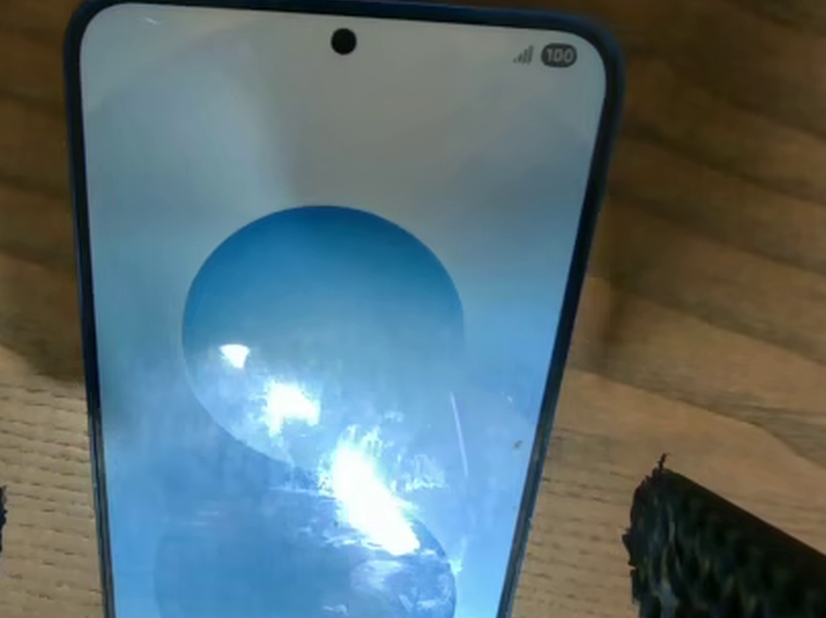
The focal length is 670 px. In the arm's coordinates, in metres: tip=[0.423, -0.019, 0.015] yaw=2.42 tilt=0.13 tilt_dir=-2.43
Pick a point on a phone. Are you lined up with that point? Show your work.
Phone: pixel (337, 313)
Going straight down, the gripper lands at: (313, 441)
Offset right in the image ≈ 0.004 m
Offset up in the image ≈ 0.023 m
Image right, in the arm's axes = (cos(yaw), sin(yaw)) = (cos(2.42), sin(2.42)) = (-0.751, 0.661)
Image up, in the arm's axes = (-sin(yaw), cos(yaw)) = (-0.661, -0.751)
Move = offset right · image right + offset up · image up = 0.004 · (-0.751, 0.661) + 0.023 · (-0.661, -0.751) = (-0.018, -0.015) m
Goal = tip + move = (0.423, -0.019) + (-0.018, -0.015) = (0.405, -0.034) m
Length of the move = √((-0.018)² + (-0.015)²) = 0.023 m
Lined up (within 0.02 m)? 0.023 ≥ 0.02, so no
